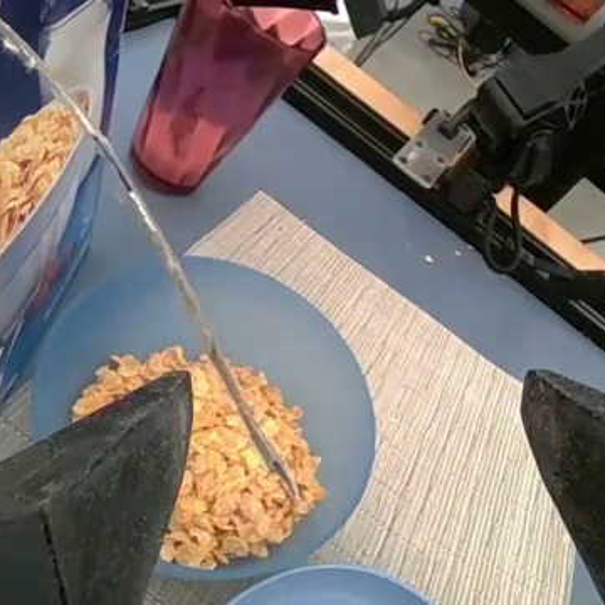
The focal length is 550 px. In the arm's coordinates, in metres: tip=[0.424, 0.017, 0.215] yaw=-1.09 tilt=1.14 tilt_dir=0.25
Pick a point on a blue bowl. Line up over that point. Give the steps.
Blue bowl: pixel (126, 318)
Where the gripper would land: below the picture
Gap right in the picture ≈ -0.040 m
Gap up in the picture ≈ 0.144 m
Picture right, in the arm's axes = (cos(yaw), sin(yaw)) = (cos(-1.09), sin(-1.09)) = (0.462, -0.887)
Picture up, in the arm's axes = (-sin(yaw), cos(yaw)) = (0.887, 0.462)
Move = gap right · picture right + gap up · picture up = -0.040 · (0.462, -0.887) + 0.144 · (0.887, 0.462) = (0.109, 0.102) m
Target = tip + move = (0.424, 0.017) + (0.109, 0.102) = (0.533, 0.119) m
Distance to move = √(0.109² + 0.102²) = 0.149 m
Lined up to begin with (within 0.02 m)? 0.149 ≥ 0.02, so no
